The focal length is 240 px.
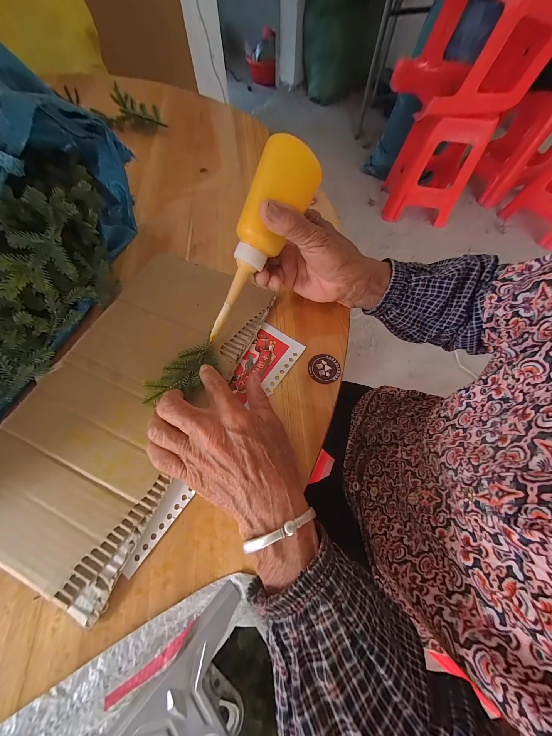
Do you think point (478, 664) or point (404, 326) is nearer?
point (478, 664)

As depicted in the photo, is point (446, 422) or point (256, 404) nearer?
point (256, 404)

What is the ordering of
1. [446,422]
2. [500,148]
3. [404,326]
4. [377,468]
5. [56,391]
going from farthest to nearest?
[500,148], [377,468], [404,326], [446,422], [56,391]

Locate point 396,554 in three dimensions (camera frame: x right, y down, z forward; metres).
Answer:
(0.127, 0.196, 0.249)

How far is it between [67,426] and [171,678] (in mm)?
206

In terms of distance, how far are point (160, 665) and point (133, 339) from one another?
0.867ft

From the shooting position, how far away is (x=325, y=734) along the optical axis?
0.127 meters

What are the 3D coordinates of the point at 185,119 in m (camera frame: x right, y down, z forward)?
(-0.165, -0.451, 0.431)

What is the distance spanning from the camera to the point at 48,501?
0.642 feet

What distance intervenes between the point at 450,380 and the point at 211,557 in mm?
1002

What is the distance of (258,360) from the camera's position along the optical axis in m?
0.257

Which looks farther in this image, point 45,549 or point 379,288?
point 379,288

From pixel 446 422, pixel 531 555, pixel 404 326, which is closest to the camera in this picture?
pixel 531 555

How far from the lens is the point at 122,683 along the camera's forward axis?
0.506 feet

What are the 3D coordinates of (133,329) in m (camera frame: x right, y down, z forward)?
(-0.159, -0.043, 0.264)

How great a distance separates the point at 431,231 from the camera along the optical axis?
4.130ft

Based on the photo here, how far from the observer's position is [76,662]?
164mm

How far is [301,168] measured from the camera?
0.209m

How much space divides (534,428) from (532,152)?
174.2 cm

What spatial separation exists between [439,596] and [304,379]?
0.209m

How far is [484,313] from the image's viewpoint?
26.1cm

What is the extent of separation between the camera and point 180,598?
17.6cm

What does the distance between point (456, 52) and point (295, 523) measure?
5.221 ft
